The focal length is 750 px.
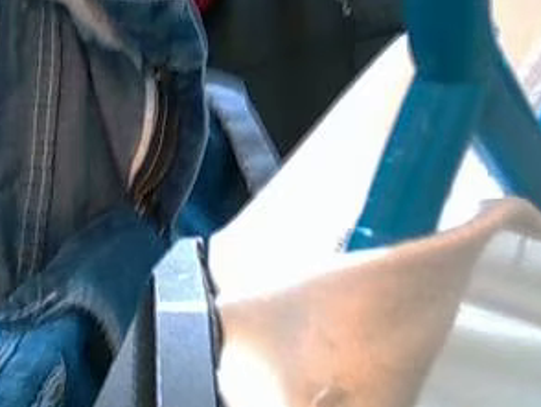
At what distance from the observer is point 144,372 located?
66 mm

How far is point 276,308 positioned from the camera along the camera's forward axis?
68 millimetres

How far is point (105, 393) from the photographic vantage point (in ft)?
0.227

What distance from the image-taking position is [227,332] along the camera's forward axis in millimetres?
72

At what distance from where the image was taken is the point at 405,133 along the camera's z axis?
0.239ft

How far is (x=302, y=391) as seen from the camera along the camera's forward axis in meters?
0.067

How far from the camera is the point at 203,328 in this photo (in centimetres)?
6.8

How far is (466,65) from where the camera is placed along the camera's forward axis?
0.076m

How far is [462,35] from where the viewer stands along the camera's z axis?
3.01 inches

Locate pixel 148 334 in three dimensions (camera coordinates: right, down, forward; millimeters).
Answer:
(-11, 12, 70)
